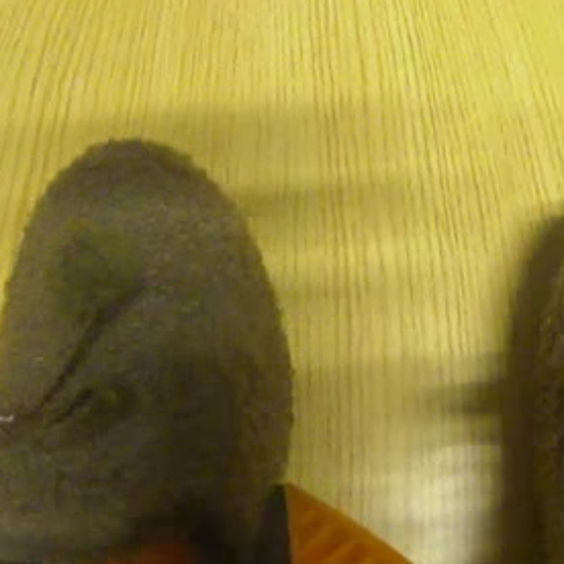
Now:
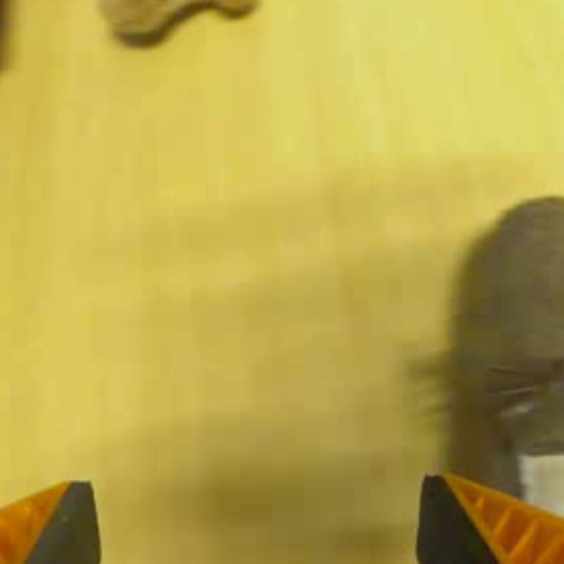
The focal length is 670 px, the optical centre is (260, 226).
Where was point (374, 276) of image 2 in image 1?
[376, 240]
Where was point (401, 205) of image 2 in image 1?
[428, 153]
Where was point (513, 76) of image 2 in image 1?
out of view
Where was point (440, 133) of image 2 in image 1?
[488, 71]
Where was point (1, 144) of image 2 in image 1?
out of view
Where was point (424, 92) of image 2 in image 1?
[468, 19]
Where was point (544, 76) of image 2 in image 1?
out of view
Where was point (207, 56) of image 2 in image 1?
out of view
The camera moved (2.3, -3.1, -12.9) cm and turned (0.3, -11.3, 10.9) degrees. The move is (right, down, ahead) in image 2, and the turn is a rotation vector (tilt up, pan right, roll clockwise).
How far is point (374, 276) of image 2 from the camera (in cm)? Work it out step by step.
In image 1: (376, 240)
Lens distortion: too large to triangulate
Estimated depth ≈ 33.5 cm
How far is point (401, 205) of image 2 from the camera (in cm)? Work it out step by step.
In image 1: (428, 153)
Lens distortion: too large to triangulate
Estimated depth ≈ 34.6 cm
